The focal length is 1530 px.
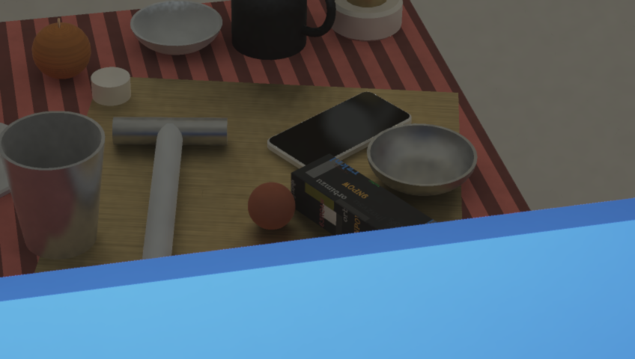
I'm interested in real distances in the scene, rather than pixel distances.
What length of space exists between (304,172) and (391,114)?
173 millimetres

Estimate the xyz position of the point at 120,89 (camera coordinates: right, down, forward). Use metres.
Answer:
(-0.197, -0.091, 1.540)

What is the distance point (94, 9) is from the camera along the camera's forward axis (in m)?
3.478

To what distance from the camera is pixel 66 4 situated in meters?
3.492

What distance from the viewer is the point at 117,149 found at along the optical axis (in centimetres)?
148.4

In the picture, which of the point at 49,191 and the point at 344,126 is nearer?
the point at 49,191

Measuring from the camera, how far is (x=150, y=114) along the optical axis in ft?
5.034

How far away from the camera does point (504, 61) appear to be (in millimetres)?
3325

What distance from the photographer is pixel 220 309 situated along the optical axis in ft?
2.750

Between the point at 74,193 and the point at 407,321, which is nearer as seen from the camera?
the point at 407,321

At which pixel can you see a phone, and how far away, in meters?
(338, 130), 1.503 meters

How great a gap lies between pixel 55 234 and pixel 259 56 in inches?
15.27

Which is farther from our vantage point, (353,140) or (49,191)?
(353,140)

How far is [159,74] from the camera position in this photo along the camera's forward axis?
1.598 m

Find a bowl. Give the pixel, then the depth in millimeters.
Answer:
(176, 26), 1670 millimeters

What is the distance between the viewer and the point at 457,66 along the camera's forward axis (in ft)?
10.846

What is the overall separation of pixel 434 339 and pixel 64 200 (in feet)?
1.649

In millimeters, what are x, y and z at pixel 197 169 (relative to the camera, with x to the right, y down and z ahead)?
(-114, -10, 1459)

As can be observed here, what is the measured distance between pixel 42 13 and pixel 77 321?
8.931 ft
